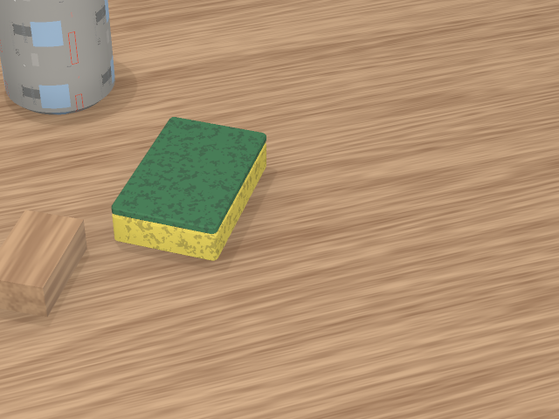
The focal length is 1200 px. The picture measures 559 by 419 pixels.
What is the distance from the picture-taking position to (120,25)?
1.024 meters

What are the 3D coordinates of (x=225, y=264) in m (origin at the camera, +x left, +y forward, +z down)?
(0.035, 0.783, 0.036)

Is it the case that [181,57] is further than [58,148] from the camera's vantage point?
Yes

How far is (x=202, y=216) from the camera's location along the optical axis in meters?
0.776

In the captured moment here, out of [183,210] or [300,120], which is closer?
[183,210]

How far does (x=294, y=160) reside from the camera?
0.874 meters

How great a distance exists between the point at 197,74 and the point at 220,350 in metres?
0.311

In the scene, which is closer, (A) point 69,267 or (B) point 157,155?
(A) point 69,267

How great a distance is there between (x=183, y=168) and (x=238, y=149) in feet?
0.140

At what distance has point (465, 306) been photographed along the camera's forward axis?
754 millimetres

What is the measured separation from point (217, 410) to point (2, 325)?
0.152 meters

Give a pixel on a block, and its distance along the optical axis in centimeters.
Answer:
(39, 261), 74.7 centimeters

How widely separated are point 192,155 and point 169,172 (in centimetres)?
2.4

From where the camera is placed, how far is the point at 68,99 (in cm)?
90.5

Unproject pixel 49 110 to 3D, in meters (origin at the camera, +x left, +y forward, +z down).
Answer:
(0.174, 0.908, -0.075)

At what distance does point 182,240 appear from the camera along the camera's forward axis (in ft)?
2.559

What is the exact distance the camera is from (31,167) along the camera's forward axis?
34.06 inches

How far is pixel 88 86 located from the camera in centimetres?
90.7
